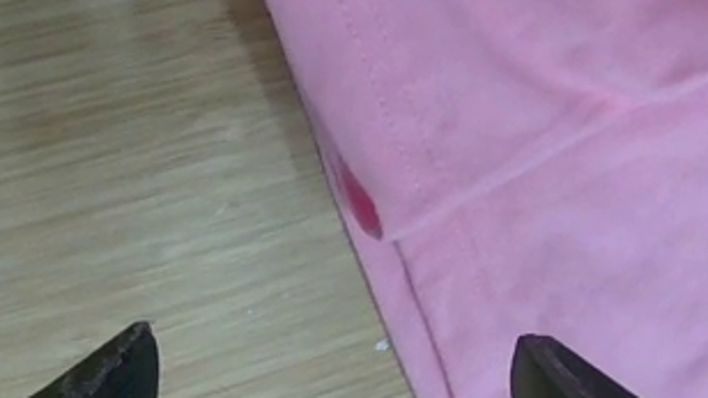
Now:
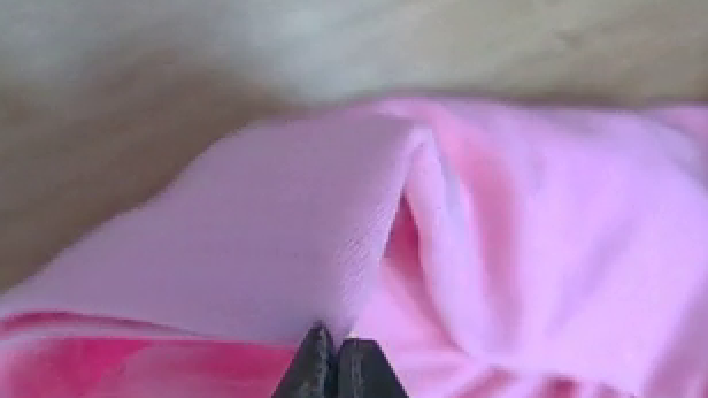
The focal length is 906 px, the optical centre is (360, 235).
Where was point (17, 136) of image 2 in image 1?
out of view
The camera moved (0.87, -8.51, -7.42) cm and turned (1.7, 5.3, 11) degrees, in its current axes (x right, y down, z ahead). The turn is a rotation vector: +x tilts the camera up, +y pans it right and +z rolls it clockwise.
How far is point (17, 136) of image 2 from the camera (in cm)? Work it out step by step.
In image 1: out of view, so can't triangulate
Depth ≈ 21.8 cm
